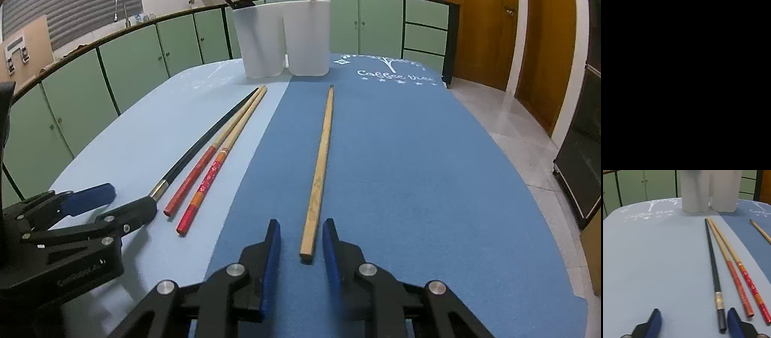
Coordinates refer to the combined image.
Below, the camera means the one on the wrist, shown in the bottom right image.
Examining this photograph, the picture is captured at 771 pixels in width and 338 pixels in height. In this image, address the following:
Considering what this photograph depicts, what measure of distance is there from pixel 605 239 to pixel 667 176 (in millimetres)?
1855

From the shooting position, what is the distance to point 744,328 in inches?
3.11

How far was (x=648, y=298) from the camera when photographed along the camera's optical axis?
0.137m

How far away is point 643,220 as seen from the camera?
311mm

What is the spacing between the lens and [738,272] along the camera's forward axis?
6.38 inches

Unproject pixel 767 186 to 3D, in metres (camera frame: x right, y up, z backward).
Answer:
(1.450, 1.329, -2.064)

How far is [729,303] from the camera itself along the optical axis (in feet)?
0.416

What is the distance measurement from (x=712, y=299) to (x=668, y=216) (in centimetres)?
24.2

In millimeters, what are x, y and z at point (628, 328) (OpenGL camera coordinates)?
(-56, -67, -109)

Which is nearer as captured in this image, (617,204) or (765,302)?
(765,302)

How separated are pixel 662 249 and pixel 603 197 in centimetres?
191.9

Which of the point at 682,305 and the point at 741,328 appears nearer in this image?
the point at 741,328

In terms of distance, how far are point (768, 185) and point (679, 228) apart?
265.0cm

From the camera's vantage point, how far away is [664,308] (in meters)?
0.127

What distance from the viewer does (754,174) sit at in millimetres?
1567

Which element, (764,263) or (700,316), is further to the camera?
(764,263)

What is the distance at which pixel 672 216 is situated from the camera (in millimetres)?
322

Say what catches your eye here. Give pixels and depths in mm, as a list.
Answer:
- black chopstick [713,265]: 166 mm
